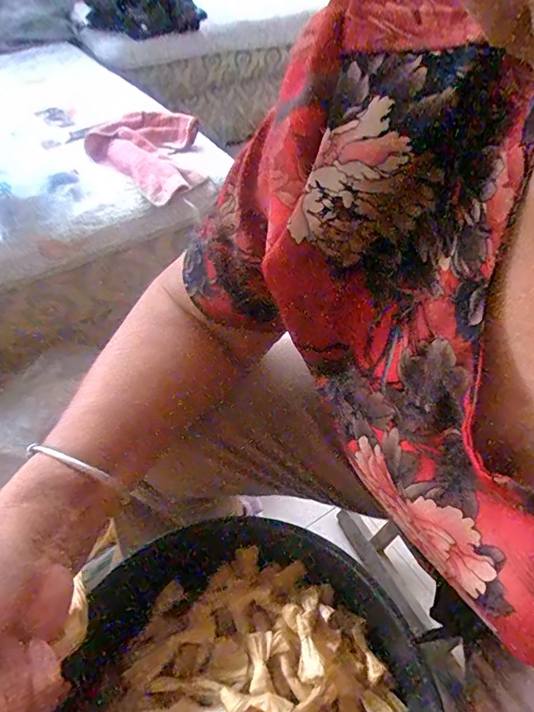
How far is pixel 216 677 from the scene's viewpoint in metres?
0.385

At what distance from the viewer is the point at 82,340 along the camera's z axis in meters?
0.804

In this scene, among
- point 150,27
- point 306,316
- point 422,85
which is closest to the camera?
point 422,85

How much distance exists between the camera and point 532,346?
173 mm

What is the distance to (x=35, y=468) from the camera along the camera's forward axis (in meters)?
0.247

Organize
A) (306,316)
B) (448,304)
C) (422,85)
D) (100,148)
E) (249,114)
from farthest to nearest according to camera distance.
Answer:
(249,114)
(100,148)
(306,316)
(448,304)
(422,85)

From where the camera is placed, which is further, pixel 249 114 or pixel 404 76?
pixel 249 114

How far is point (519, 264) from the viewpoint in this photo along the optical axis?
168mm

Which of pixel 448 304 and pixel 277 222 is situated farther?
pixel 277 222

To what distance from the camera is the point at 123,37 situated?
1356mm

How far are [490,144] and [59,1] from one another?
1733 mm

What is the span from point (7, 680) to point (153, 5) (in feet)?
5.532

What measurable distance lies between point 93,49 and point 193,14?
0.356 metres

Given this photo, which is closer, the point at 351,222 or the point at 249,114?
the point at 351,222

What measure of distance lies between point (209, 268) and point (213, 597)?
0.326 m

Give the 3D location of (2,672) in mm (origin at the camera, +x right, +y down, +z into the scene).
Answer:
(-109, 130, 185)

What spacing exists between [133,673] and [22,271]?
1.787 ft

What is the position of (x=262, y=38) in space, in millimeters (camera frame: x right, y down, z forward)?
(-15, -1072, 1518)

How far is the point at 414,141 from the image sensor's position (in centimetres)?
17.3

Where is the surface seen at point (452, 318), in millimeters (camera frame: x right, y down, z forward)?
(81, -16, 196)

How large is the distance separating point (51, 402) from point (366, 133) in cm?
65.4

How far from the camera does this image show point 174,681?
39.7 centimetres

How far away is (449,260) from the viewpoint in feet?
0.625
